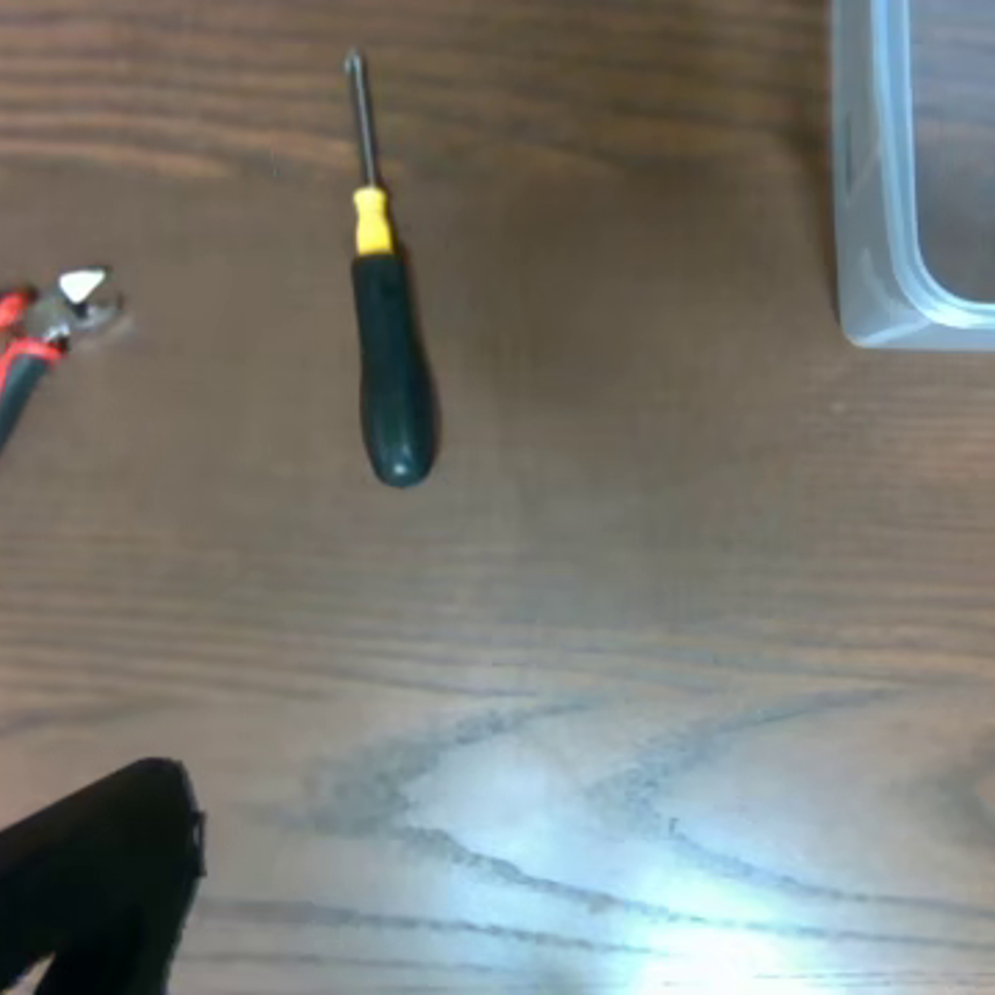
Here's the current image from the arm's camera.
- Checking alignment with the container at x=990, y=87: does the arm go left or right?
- Right.
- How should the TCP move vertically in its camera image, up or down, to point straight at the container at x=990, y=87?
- Up.
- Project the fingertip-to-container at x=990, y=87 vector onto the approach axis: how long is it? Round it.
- Roughly 28 cm.
